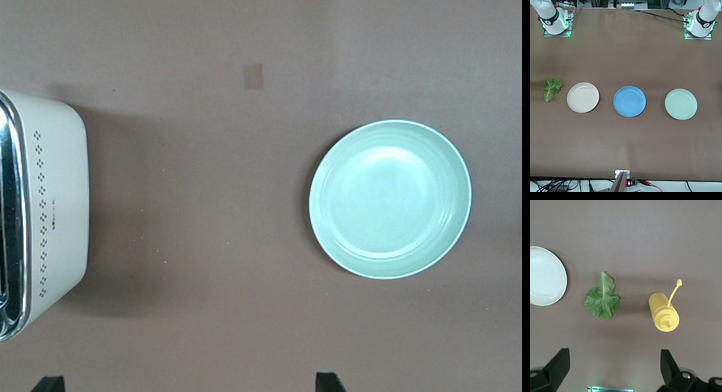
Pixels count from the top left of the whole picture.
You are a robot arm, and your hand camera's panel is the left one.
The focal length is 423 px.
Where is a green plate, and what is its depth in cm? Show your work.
Position in the image: (392, 197)
Endpoints: (309, 199), (471, 199)
Size in the image = 471 − 309 = 162 px
Physical size ≈ 20.1 cm
Distance = focal length × physical size / size in the image = 423 × 20.1 / 162 = 52.5 cm
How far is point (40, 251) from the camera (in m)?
0.41
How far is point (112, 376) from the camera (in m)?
0.60
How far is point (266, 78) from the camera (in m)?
0.52
